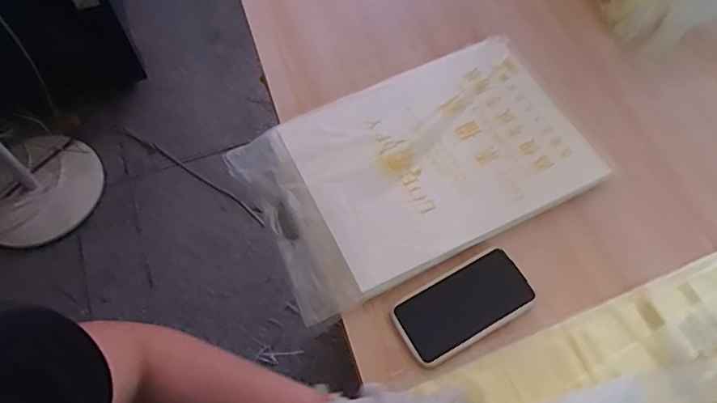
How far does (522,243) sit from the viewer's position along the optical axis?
2.109 ft

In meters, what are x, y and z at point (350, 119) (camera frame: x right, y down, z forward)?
(-0.012, -0.114, 0.720)

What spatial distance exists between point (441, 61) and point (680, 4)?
0.35 m

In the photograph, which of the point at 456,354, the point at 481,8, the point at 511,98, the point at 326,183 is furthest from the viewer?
the point at 481,8

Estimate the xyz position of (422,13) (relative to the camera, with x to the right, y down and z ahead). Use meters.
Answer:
(0.104, -0.309, 0.854)

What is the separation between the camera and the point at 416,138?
2.299ft

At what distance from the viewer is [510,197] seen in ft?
2.19

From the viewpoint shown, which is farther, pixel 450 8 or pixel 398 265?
pixel 450 8

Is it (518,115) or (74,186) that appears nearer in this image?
(518,115)

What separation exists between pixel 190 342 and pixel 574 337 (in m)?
0.42

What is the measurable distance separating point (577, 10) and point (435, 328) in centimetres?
57.8

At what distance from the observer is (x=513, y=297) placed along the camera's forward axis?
0.61 meters

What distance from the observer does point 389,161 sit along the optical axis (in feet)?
2.25

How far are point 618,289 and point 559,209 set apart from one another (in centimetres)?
11.8

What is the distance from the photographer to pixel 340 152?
2.276 feet

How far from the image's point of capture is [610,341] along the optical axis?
60.0 cm

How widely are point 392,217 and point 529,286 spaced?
18.3 centimetres

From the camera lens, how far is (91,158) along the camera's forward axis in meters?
1.53

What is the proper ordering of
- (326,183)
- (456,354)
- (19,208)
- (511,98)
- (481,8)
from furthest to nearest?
(19,208)
(481,8)
(511,98)
(326,183)
(456,354)

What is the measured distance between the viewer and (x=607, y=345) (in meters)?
0.60

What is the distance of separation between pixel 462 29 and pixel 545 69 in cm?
14.4

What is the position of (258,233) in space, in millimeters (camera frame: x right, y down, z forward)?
(-288, 92, 1494)

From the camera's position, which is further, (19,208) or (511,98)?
(19,208)
